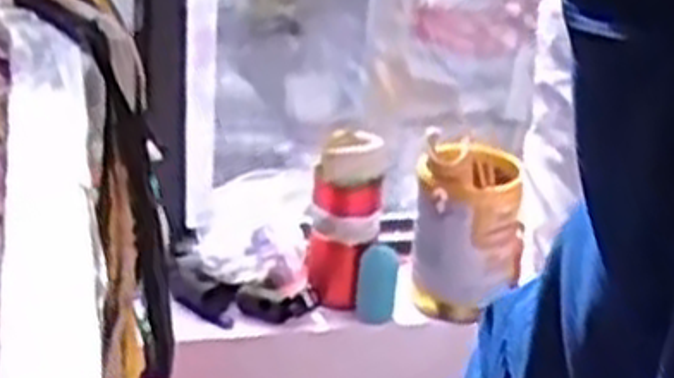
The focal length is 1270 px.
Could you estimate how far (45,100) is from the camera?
29.96 inches

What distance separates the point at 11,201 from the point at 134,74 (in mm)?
253

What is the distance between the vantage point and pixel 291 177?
152.5 cm

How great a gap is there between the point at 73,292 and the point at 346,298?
0.904 meters

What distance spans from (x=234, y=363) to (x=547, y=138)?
0.488 meters

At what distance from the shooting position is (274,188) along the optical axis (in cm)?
152.3

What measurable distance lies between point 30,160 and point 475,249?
85.4 centimetres

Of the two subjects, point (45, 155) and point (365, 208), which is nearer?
point (45, 155)

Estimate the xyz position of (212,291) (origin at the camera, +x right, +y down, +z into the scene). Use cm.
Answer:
(-14.7, 12.2, 152.4)

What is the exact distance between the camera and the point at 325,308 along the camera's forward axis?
1.508m

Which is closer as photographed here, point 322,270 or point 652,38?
point 652,38

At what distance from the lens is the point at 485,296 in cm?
152.5

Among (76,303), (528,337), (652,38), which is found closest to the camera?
(652,38)

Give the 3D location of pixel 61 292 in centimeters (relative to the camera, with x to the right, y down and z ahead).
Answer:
(-13.5, 5.1, 64.0)

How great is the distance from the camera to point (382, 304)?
5.065 feet

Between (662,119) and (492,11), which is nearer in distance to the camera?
(662,119)

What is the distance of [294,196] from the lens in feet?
4.997

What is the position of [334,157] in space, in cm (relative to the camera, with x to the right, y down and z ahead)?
(-0.2, -3.8, 151.3)

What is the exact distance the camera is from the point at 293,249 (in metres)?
1.536

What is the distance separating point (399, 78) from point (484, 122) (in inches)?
9.79

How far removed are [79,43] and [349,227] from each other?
2.219ft

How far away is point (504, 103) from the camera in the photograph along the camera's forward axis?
6.636 ft

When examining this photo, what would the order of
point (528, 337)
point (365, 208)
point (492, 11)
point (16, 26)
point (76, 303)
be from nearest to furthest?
point (528, 337) < point (76, 303) < point (16, 26) < point (365, 208) < point (492, 11)
